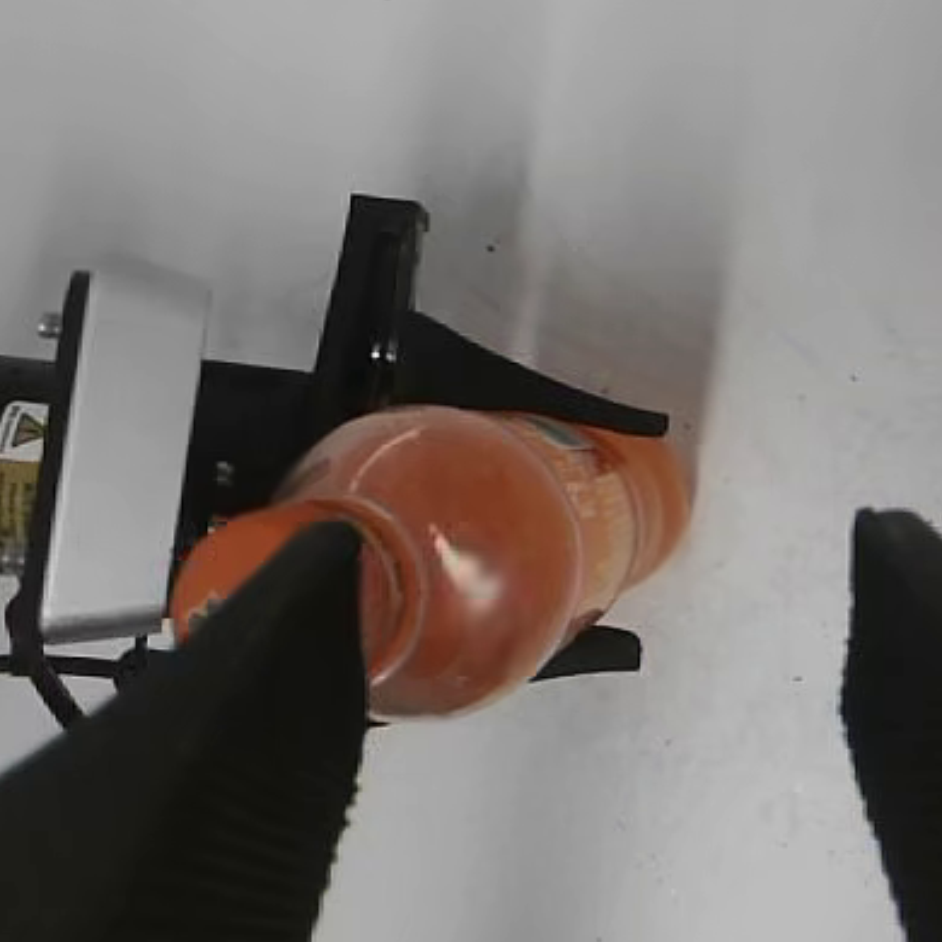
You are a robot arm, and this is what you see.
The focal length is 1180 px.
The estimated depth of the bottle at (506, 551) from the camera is 191mm.
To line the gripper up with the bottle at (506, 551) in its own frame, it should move 15mm to the left and 34mm down.
